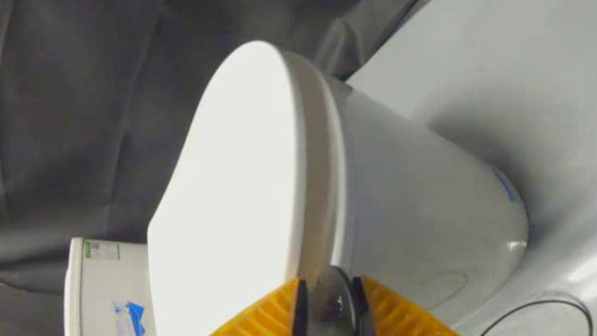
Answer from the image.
Operator: Tell me the distance from the camera to the white rectangular cistern at [105, 324].
Robot: About 417 mm.
Operator: Tell me the distance from the camera to the surface at [445, 28].
Robot: About 663 mm.
Operator: Tell me the distance from the camera to the surface at [561, 71].
Robot: About 419 mm.
Operator: Tell me the distance from the camera to the surface at [466, 12].
Robot: About 620 mm.
Operator: Tell me the distance from the camera to the surface at [161, 33].
Robot: About 788 mm.
Operator: Tell me the distance from the camera to the surface at [231, 9].
Robot: About 807 mm.
Operator: Find the real distance, not the image one, between the surface at [445, 28] and the white rectangular cistern at [105, 324].
Robot: It's about 927 mm.
